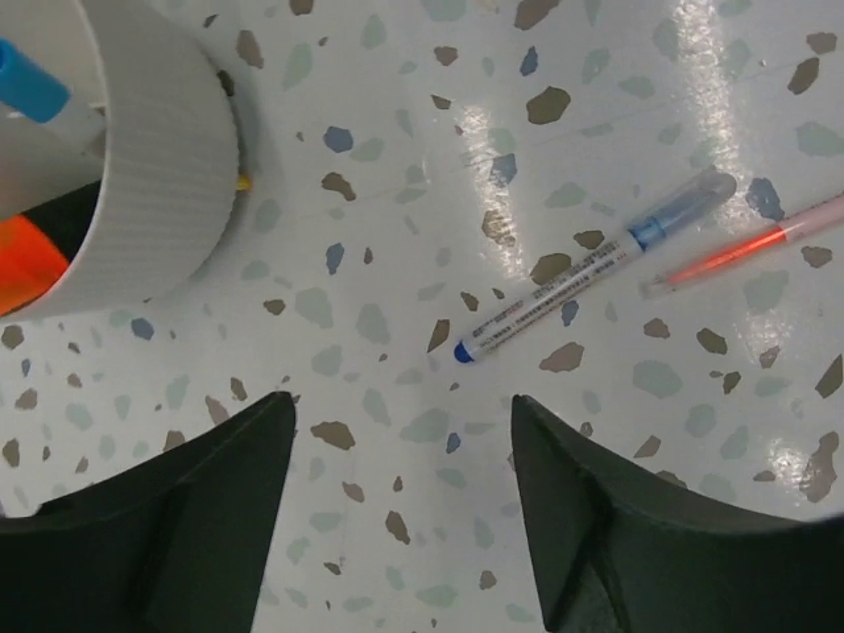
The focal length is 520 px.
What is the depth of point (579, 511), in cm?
8.4
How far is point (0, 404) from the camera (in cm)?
32.6
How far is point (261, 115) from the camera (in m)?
0.256
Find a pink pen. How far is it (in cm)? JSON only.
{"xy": [736, 251], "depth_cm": 20.9}
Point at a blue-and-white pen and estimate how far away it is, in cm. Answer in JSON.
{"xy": [710, 190], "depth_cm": 21.1}
